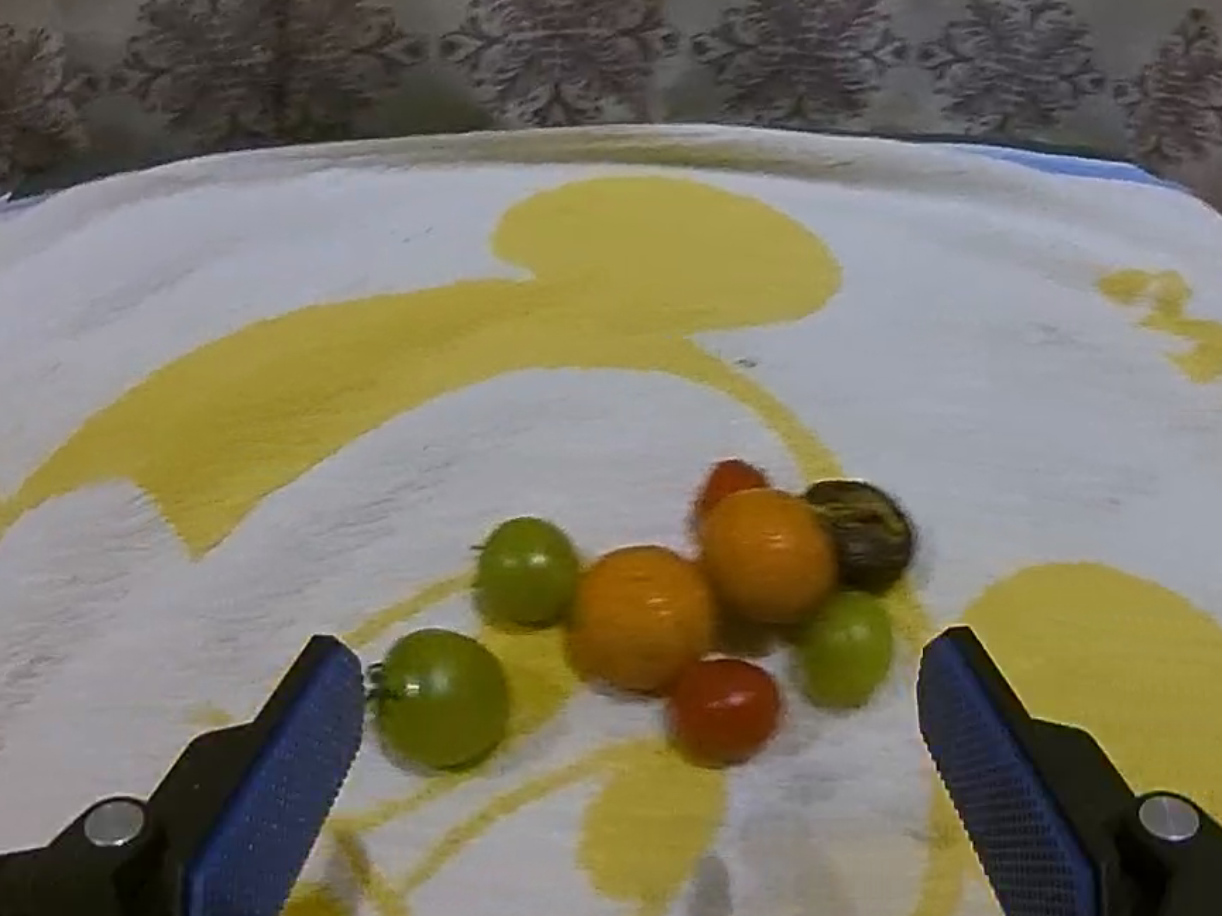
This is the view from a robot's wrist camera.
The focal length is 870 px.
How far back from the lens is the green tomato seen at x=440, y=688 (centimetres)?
about 19.9 cm
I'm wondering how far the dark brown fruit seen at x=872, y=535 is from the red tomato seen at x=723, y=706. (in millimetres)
about 74 mm
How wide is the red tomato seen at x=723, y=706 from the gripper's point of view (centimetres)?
about 2.9 cm
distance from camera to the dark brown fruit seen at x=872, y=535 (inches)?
about 9.8 in
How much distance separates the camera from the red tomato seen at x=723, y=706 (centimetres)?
about 20.7 cm
